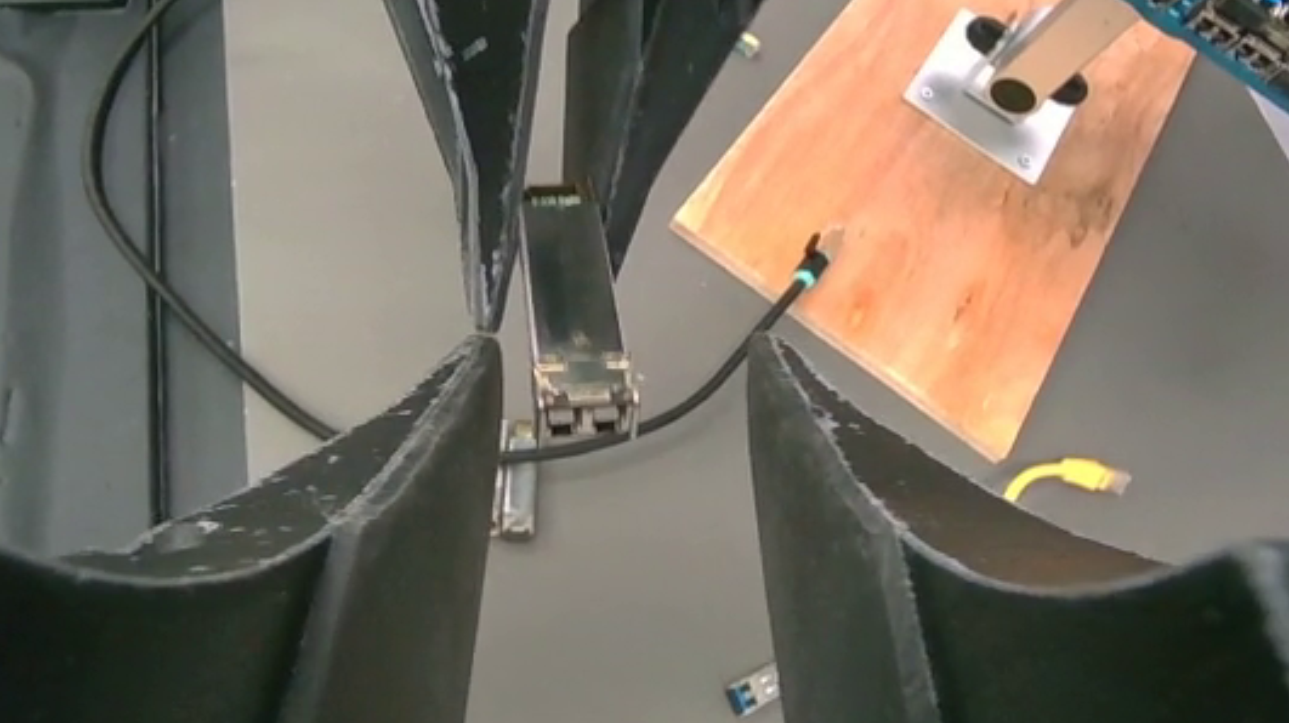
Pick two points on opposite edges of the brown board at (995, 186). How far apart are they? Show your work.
Actual size ≈ 21.9 cm
Edges: (812, 51), (1097, 261)
Size in pixels = √((1097 − 812)² + (261 − 51)²) = 354 px
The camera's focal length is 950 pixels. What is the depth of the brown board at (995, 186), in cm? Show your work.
Distance = focal length × actual size ÷ size in pixels = 950 × 21.9 ÷ 354 = 58.8 cm
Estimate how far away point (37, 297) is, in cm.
44.5
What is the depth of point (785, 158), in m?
0.566
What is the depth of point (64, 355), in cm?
43.7
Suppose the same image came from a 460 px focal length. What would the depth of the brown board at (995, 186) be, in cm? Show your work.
Distance = focal length × actual size ÷ size in pixels = 460 × 21.9 ÷ 354 = 28.5 cm
